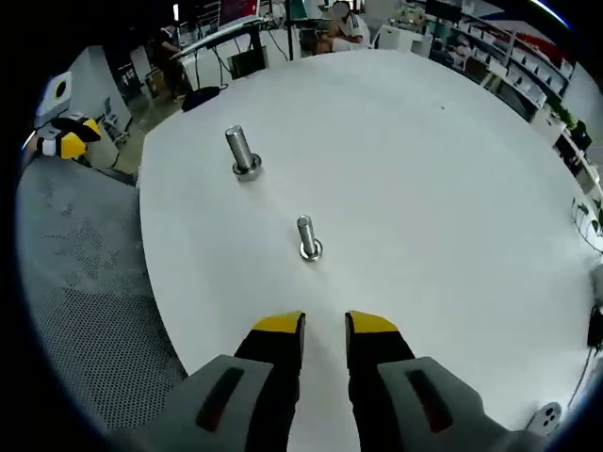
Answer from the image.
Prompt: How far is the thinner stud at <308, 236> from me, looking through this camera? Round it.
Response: Close to 6 in.

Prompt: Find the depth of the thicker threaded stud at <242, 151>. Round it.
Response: About 8 in from the camera.

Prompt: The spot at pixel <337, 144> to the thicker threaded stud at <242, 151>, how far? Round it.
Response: Around 5 in.

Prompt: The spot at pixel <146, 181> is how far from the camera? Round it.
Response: It's roughly 11 in from the lens.

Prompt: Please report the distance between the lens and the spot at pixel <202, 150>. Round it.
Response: Around 11 in.

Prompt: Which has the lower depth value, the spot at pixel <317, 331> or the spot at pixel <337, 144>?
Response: That would be the spot at pixel <317, 331>.

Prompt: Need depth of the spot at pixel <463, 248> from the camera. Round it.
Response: Its depth is about 7 in.

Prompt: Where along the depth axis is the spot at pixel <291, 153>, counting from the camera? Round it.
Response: The camera is 10 in from the spot at pixel <291, 153>.

